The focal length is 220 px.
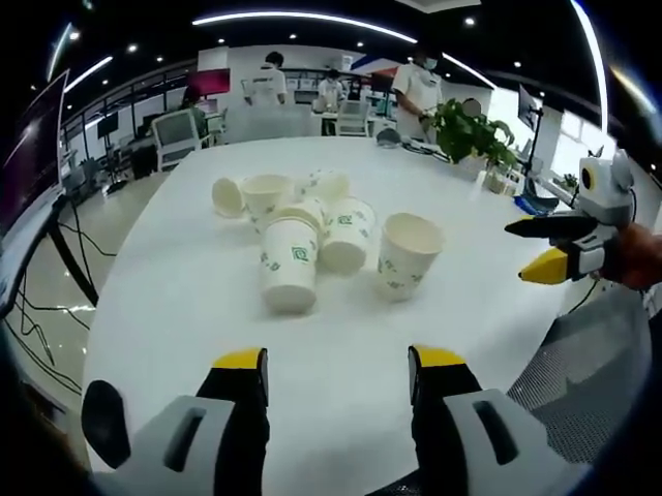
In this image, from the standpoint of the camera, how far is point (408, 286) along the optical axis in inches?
9.10

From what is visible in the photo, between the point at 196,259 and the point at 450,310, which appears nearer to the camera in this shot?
the point at 450,310

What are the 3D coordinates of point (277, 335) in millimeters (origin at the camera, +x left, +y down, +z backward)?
(59, 87, -203)

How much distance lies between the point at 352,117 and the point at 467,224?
114.14 inches

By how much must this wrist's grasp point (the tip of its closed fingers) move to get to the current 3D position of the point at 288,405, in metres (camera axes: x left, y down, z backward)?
(0.038, 0.082, -0.023)

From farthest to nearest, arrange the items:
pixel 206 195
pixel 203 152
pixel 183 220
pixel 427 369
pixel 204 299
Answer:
pixel 203 152 → pixel 206 195 → pixel 183 220 → pixel 204 299 → pixel 427 369

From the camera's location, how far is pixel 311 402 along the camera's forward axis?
0.501ft

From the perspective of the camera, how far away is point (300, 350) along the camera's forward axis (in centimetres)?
19.2

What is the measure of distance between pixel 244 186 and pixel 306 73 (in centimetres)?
522.4

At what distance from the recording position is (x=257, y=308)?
22.6 centimetres

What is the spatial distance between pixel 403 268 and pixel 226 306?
0.654 feet

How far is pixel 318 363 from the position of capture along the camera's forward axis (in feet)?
0.604

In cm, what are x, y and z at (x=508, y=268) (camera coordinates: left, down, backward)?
(-31.9, 3.6, -31.3)

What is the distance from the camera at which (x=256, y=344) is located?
0.192m

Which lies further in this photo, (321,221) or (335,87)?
(335,87)

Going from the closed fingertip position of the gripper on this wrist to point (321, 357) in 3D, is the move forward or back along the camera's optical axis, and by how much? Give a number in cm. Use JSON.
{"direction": "forward", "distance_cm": 6.5}

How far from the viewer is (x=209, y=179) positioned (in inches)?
20.64

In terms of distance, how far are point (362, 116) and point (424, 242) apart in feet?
10.358

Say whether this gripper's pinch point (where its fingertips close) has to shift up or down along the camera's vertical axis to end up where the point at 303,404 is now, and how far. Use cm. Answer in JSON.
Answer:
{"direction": "down", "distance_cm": 8.2}

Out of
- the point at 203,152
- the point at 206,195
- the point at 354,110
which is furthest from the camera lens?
the point at 354,110

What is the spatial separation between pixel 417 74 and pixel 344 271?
1840mm

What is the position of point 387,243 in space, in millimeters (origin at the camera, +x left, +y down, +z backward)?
(-50, -5, -213)

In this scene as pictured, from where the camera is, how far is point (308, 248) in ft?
0.753

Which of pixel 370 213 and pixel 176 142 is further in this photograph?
pixel 176 142

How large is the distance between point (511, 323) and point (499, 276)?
10.1cm

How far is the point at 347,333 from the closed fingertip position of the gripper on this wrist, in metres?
0.096

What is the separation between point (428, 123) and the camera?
52.46 inches
